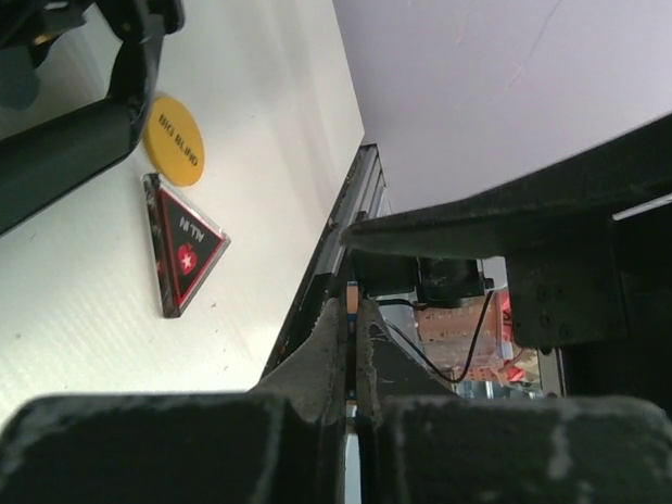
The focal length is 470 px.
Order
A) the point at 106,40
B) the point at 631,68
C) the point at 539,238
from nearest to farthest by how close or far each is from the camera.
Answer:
the point at 539,238 < the point at 106,40 < the point at 631,68

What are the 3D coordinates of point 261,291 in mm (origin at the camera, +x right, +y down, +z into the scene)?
(-52, 28, 333)

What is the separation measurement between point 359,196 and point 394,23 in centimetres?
27.2

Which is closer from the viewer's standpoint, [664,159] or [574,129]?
[664,159]

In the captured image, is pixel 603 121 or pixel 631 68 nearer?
pixel 631 68

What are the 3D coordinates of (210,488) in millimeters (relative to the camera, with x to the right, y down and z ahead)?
(-8, 15, 31)

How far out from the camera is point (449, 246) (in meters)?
0.169

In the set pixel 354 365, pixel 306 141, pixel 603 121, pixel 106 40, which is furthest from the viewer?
pixel 603 121

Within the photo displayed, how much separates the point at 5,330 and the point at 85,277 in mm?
38

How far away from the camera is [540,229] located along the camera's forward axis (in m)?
0.158

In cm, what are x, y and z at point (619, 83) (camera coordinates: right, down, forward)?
(41.7, -24.9, 66.2)

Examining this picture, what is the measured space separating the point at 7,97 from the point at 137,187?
84 millimetres

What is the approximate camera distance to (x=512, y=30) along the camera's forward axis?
65.7 cm

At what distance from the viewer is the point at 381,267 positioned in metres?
0.518

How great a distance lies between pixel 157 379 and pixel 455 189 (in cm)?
67.8

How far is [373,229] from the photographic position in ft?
0.515

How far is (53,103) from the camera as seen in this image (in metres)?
0.184

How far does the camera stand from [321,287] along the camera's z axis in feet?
1.468

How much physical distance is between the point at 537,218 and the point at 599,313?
0.139 ft

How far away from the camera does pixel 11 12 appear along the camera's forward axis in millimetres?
122

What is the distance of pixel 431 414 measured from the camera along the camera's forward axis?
0.107ft

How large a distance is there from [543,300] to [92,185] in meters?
0.190

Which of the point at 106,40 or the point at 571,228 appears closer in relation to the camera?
the point at 571,228
